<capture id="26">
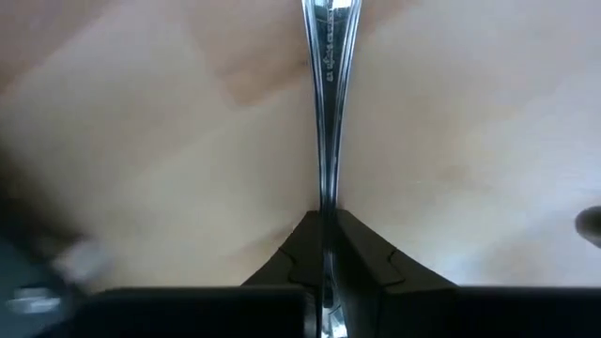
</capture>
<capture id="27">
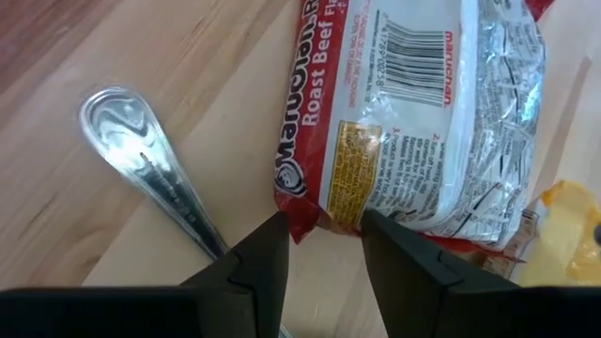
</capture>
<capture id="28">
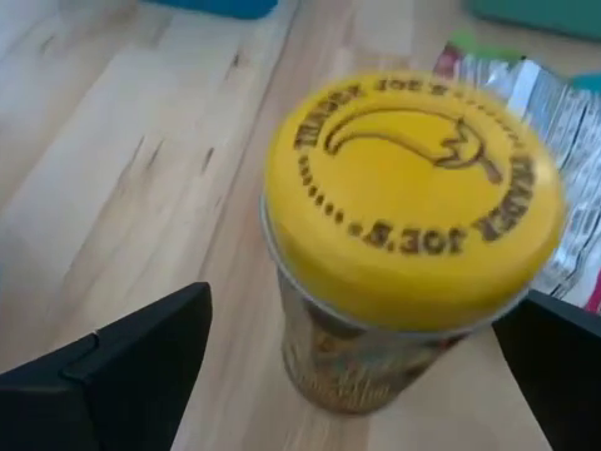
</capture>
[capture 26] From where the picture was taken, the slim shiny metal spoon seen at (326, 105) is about 4 inches away.
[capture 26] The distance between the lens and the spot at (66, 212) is 4 inches.
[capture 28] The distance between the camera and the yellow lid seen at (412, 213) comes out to 2 inches.
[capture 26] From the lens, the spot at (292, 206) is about 4 inches away.
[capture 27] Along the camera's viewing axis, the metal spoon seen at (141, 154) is 4 inches out.
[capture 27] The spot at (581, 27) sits 9 inches from the camera.
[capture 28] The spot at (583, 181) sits 6 inches from the camera.
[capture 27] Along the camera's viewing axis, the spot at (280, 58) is 5 inches out.
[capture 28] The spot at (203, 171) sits 8 inches from the camera.
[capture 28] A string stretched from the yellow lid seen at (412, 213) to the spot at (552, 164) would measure 1 inch.
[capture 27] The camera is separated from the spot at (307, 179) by 4 inches.
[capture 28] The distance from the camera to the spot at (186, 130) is 9 inches.
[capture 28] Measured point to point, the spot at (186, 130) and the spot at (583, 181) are 7 inches apart.
